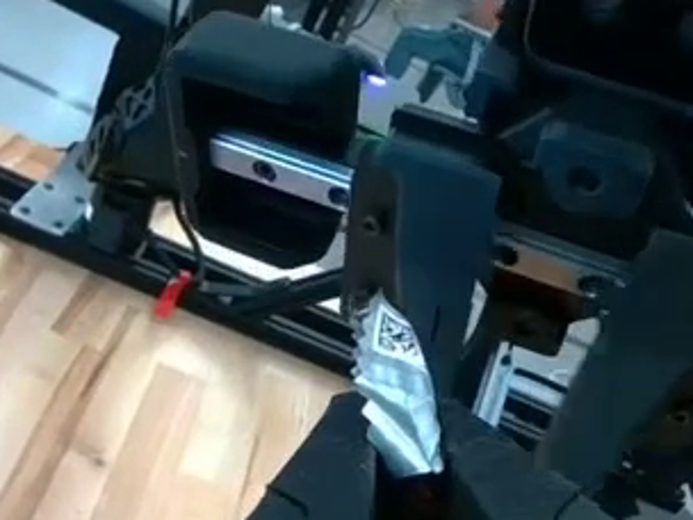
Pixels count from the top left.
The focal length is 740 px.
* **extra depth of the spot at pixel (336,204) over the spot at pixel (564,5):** 3.2 cm
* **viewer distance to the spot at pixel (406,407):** 9.9 cm
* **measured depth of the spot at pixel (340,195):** 17.5 cm
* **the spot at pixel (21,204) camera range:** 65.4 cm
